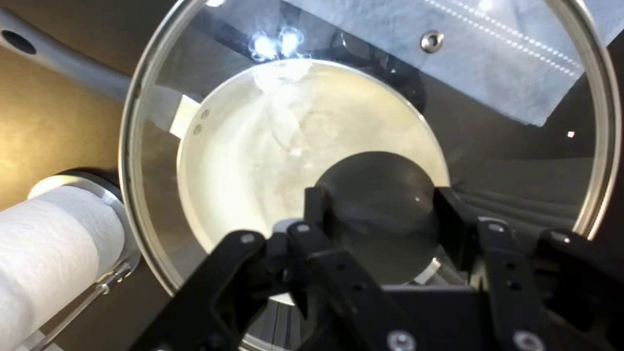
> How far does the lid located at [127, 146] lie from the point of view of this shot? A rough figure will do.
191 millimetres
> How far does point [489, 42] lie from the point of view of this shot? A rough figure will do.
328 millimetres
> How far does point [396, 36] lie from the point of view of this shot? A rough figure will do.
338 millimetres
> How far does point [598, 168] lie from the point of view of this shot? A rough figure will do.
191 millimetres
